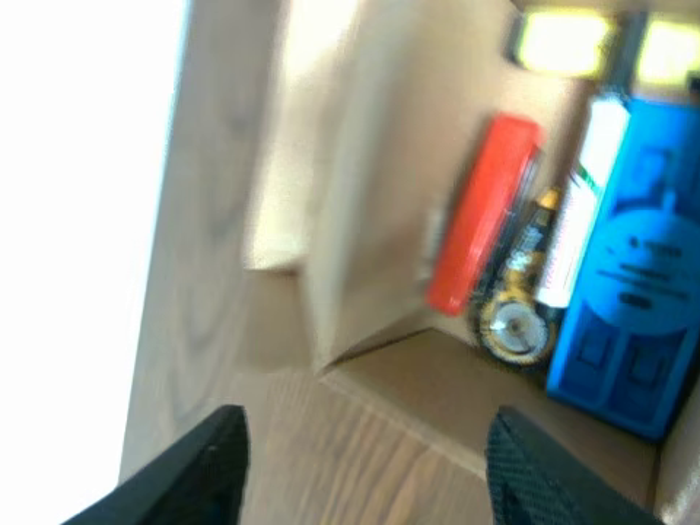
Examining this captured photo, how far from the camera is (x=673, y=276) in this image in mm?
189

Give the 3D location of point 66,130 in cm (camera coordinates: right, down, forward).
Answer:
(-23.6, -11.0, 39.8)

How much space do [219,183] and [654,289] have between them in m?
0.33

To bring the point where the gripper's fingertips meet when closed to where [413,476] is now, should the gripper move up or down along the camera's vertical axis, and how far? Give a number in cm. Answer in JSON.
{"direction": "down", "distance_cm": 10.5}

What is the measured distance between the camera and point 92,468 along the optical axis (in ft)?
1.77

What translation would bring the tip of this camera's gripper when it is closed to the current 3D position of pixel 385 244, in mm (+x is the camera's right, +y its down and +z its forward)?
(15, -42, 127)

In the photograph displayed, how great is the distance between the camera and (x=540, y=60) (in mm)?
229

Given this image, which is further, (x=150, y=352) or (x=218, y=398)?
(x=150, y=352)

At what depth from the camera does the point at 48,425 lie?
19.12 inches

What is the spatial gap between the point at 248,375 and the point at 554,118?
301 millimetres

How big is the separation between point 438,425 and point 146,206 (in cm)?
38.9

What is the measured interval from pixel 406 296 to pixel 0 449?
0.45 m

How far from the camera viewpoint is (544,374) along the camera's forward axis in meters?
0.24

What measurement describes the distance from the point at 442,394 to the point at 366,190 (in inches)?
3.78

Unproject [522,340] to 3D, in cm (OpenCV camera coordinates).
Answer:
(8.9, 4.0, 24.1)

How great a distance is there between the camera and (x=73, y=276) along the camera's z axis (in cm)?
44.7

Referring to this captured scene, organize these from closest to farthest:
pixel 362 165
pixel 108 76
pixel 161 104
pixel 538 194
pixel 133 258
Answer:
pixel 362 165
pixel 538 194
pixel 108 76
pixel 161 104
pixel 133 258

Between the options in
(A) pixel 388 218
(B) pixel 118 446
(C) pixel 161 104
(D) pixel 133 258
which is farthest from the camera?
(B) pixel 118 446

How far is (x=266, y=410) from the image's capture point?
1.277ft

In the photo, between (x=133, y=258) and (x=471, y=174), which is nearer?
(x=471, y=174)

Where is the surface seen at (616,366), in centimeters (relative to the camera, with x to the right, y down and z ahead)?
(12.0, 4.7, 20.8)

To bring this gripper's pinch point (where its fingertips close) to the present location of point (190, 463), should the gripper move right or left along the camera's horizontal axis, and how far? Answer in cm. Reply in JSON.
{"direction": "left", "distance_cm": 2.6}

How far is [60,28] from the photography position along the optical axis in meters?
0.37

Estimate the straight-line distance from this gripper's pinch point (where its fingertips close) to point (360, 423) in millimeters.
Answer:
247

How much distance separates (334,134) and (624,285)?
0.648ft

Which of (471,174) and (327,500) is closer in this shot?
(471,174)

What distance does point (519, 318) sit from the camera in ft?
0.79
